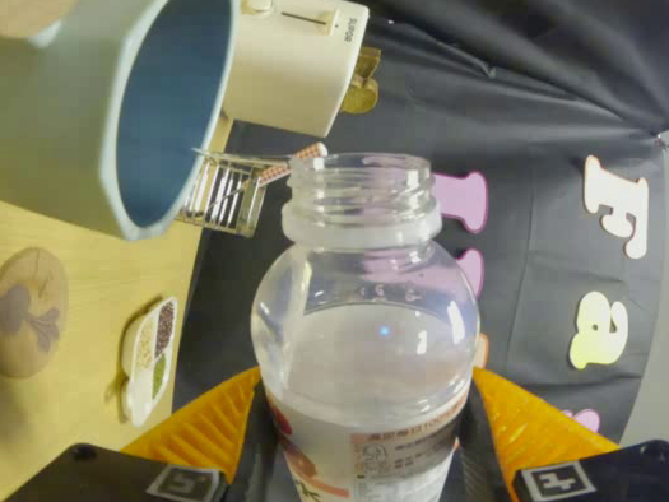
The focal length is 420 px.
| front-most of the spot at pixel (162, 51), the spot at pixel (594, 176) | the spot at pixel (162, 51) |
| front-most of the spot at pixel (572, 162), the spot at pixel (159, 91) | the spot at pixel (159, 91) |
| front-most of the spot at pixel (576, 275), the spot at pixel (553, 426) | the spot at pixel (553, 426) |
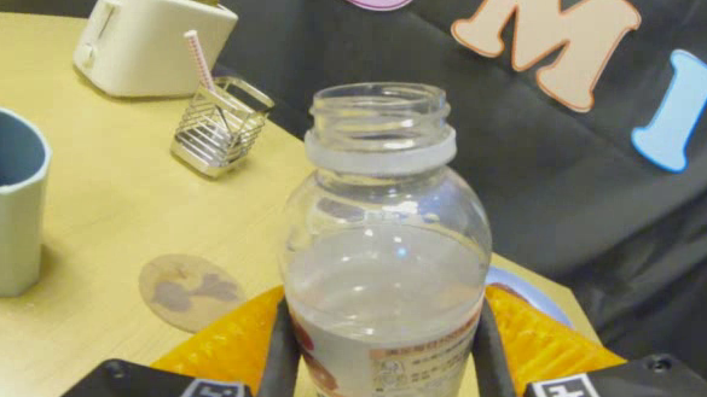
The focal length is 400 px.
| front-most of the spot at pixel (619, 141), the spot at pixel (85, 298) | the spot at pixel (85, 298) |
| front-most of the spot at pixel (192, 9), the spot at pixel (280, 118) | the spot at pixel (192, 9) |
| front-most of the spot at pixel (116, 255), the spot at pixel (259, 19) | the spot at pixel (116, 255) |
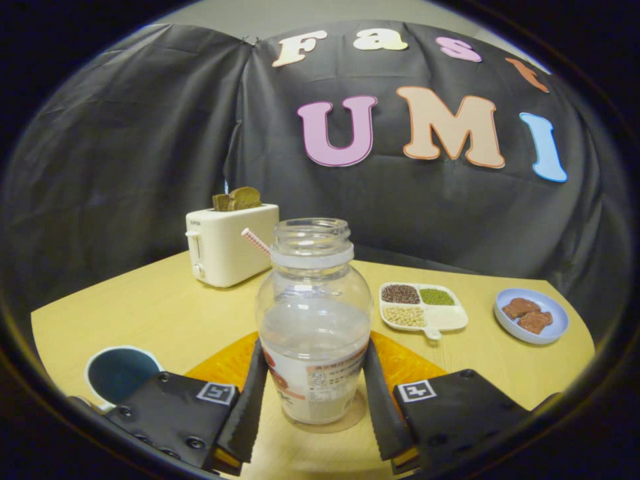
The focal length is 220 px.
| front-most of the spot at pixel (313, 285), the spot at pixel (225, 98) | the spot at pixel (313, 285) |
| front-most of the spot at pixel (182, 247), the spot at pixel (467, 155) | the spot at pixel (467, 155) |
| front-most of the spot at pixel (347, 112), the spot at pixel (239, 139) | the spot at pixel (347, 112) |
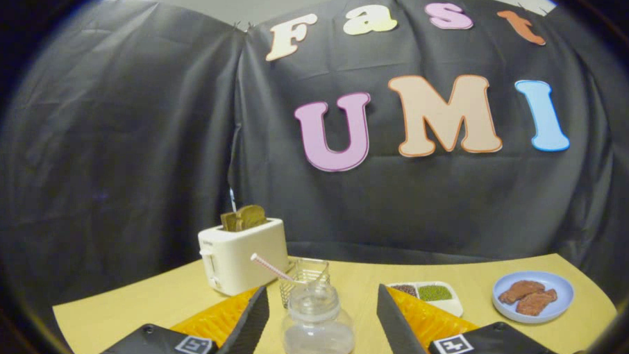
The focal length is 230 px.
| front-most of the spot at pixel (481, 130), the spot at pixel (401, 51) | the spot at pixel (481, 130) |
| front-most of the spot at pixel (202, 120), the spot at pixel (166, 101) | the spot at pixel (166, 101) |
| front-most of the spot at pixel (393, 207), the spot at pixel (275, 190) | the spot at pixel (393, 207) |
